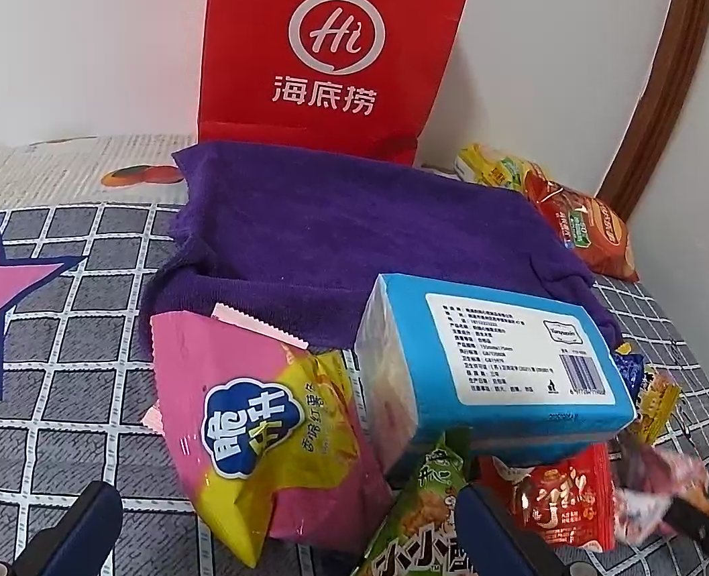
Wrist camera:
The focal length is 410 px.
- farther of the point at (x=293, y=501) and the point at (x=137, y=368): the point at (x=137, y=368)
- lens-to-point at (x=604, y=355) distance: 22.1 cm
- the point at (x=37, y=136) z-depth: 37.5 cm
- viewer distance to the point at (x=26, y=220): 24.7 cm
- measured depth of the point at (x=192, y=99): 42.4 cm
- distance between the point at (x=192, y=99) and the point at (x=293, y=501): 45.1 cm
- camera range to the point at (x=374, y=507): 14.8 cm
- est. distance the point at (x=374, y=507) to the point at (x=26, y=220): 31.9 cm
